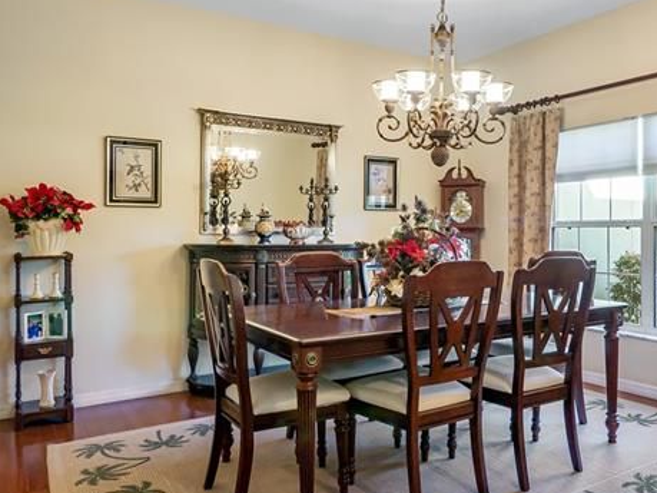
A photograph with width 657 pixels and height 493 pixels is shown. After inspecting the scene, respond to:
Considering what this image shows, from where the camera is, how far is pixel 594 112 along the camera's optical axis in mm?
4138

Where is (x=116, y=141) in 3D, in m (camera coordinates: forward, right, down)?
(4.03, -1.38, -0.69)

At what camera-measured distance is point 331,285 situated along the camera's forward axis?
3536mm

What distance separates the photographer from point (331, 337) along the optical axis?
2.14 metres

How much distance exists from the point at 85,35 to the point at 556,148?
3366 millimetres

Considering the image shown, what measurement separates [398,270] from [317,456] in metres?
1.00

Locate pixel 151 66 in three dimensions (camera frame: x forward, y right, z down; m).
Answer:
(4.14, -1.19, -1.21)

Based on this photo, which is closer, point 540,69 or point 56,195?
point 56,195

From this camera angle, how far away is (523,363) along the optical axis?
2436 millimetres

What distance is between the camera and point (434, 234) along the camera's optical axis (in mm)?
2840

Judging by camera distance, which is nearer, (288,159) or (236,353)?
(236,353)

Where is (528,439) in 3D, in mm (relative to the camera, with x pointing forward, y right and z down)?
(3034, 1085, 1041)

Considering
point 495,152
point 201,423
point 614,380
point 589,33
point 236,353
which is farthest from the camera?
point 495,152

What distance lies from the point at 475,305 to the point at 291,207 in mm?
2531

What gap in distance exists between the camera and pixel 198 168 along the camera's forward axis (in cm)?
431

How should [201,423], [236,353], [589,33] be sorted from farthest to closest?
1. [589,33]
2. [201,423]
3. [236,353]

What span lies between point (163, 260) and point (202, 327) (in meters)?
0.56

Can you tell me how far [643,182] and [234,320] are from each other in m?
3.17

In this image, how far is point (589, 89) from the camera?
415cm

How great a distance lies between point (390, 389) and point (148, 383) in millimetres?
2342

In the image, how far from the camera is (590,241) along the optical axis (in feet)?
14.2

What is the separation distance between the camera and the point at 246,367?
222 centimetres

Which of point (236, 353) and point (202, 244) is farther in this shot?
point (202, 244)
